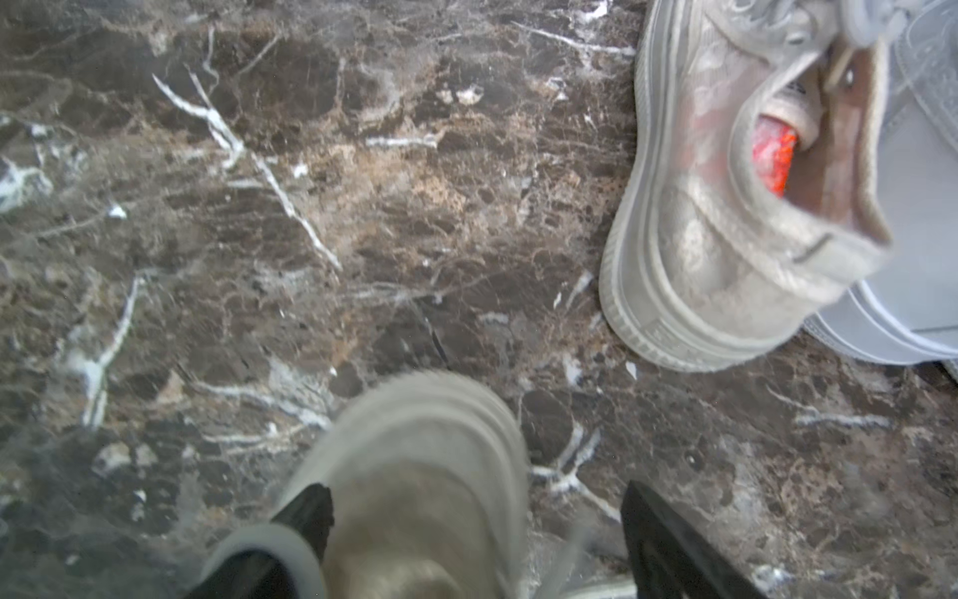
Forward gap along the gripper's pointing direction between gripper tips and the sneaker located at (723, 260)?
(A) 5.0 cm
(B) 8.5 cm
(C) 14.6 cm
(A) 5.0 cm
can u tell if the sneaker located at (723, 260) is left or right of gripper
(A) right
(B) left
(A) right
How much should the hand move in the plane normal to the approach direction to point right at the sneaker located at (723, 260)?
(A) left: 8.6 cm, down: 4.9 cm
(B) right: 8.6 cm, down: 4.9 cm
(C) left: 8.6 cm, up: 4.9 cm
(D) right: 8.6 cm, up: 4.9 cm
(D) right: 8.6 cm, up: 4.9 cm
